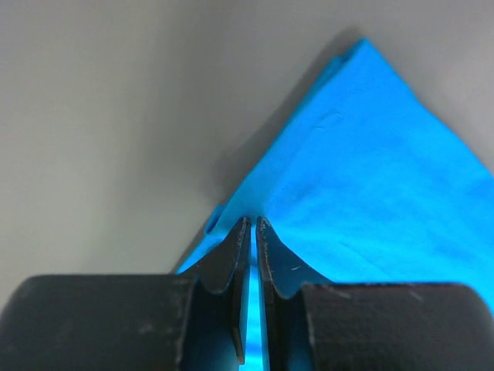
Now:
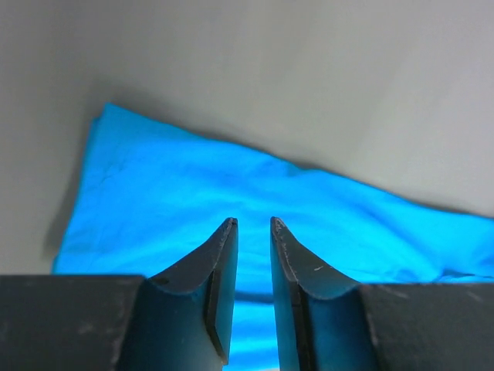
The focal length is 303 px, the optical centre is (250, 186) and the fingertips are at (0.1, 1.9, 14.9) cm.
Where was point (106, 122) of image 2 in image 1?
[353, 62]
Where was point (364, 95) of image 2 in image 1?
out of view
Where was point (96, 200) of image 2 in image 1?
[294, 150]
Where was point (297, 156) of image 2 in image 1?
out of view
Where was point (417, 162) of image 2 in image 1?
out of view
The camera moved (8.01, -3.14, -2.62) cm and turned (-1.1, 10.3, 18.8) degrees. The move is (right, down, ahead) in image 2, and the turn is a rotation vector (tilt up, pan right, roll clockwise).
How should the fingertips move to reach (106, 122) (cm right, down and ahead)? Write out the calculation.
Match in image 1: (353, 62)
Lens distortion: small
Without the rotation = (353, 62) rotated by (1.1, -10.3, -18.8) degrees = (252, 42)
Disparity in x = 252 - 106 = 146 px
Pixels from centre = 252 - 250 = 2 px
Depth = (focal length · move right - pixels from centre · move ahead) / disparity = (303 · 8.01 - 2 · (-2.62)) / 146 = (2427.03 - (-5.24)) / 146 = 2432.27 / 146 = 16.7 cm
Right of the camera = (x - centre x) · depth / focal length = (106 - 250) · 16.7 / 303 = -7.9 cm
Down from the camera = (y - centre y) · depth / focal length = (122 - 186) · 16.7 / 303 = -3.5 cm
From the fingertips = (right, down, depth) - fingertips = (-7.9, -3.5, 16.7) - (0.1, 1.9, 14.9) = (-8.0, -5.4, 1.8) cm
Between the fingers? no
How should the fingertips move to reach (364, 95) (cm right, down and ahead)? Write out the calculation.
Match in image 1: out of view, so can't triangulate
Depth by eye ≈ 22.9 cm
Right of the camera = (x - centre x) · depth / focal length = (364 - 250) · 22.9 / 303 = 8.6 cm
Down from the camera = (y - centre y) · depth / focal length = (95 - 186) · 22.9 / 303 = -6.9 cm
From the fingertips = (right, down, depth) - fingertips = (8.6, -6.9, 22.9) - (0.1, 1.9, 14.9) = (8.5, -8.8, 8.0) cm
Between the fingers? no
